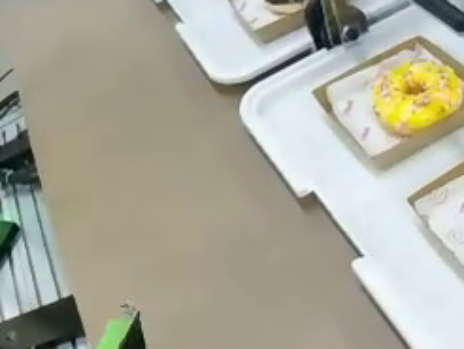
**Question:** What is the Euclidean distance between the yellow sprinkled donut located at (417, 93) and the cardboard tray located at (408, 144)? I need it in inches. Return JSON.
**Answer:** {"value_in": 2.9}

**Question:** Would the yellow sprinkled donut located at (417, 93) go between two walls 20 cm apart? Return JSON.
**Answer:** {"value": true}

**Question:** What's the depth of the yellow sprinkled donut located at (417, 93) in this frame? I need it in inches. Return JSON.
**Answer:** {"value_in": 27.8}

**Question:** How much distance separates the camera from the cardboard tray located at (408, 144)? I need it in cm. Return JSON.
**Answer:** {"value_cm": 65.9}

